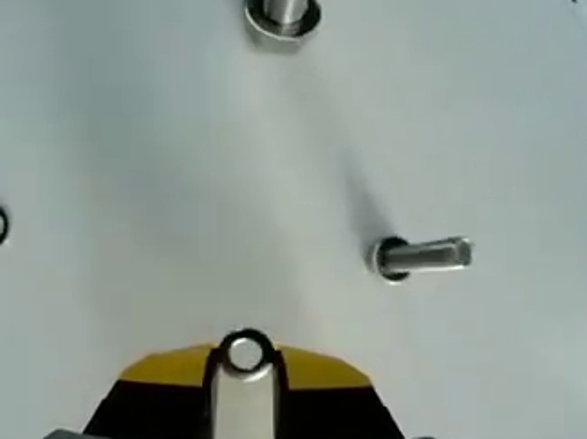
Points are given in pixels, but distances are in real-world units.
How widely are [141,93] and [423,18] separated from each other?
6.05 inches

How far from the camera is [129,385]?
76mm

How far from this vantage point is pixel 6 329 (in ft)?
0.42

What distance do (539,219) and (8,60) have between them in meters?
0.29

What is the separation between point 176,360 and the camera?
0.09 m

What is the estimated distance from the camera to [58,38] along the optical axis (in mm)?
150

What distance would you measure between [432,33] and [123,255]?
0.620 feet

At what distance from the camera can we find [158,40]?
0.16 metres

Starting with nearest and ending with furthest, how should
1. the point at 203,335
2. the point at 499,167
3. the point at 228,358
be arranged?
the point at 228,358 → the point at 203,335 → the point at 499,167

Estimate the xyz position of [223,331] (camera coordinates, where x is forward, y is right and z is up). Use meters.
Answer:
(0.145, -0.026, -0.044)

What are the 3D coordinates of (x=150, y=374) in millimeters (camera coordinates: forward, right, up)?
(82, -32, -38)

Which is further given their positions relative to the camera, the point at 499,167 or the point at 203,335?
the point at 499,167

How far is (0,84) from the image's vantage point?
142mm

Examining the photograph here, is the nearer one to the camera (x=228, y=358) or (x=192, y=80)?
(x=228, y=358)

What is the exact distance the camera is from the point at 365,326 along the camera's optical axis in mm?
154

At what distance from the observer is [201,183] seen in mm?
152

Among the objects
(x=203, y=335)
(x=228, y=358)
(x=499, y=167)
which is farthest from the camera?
(x=499, y=167)

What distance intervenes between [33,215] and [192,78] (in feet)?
0.31

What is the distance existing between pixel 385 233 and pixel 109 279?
11.5 centimetres

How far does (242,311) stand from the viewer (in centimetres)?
14.7

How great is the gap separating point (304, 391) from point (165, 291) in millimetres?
81

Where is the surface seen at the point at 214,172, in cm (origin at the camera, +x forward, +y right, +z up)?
(15.3, -3.2, 1.9)
